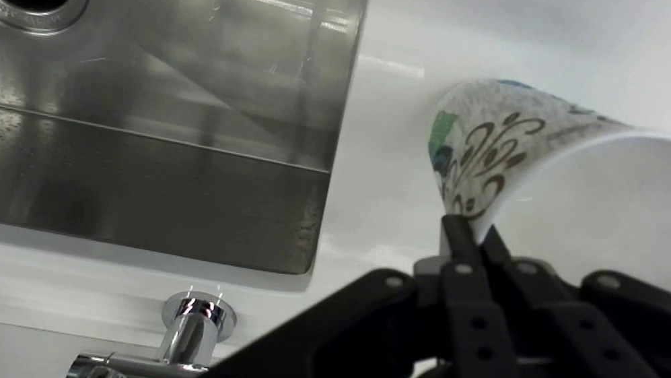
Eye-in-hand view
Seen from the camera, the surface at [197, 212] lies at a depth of 16.8 inches.
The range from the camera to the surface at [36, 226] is 15.1 inches.
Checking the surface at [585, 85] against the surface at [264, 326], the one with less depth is the surface at [585, 85].
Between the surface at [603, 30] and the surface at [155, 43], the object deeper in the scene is the surface at [155, 43].
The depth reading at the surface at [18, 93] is 19.4 inches.
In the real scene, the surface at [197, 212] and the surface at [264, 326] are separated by 4.4 inches, point to point.
